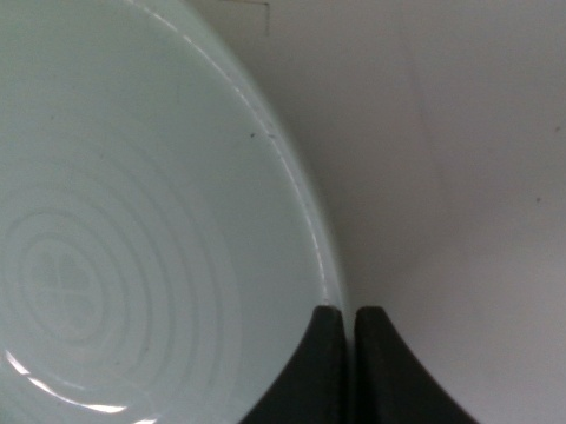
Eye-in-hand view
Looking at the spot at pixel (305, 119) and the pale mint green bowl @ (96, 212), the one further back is the pale mint green bowl @ (96, 212).
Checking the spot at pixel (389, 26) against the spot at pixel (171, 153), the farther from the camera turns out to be the spot at pixel (171, 153).
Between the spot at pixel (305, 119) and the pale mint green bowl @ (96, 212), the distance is 7.3 centimetres.
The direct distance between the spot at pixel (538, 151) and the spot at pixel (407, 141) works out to 2.8 centimetres.
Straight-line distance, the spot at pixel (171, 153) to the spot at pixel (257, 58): 3.7 centimetres.
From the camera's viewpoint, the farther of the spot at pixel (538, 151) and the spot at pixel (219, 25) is the spot at pixel (219, 25).
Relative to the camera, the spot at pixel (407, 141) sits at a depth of 12.2 centimetres.
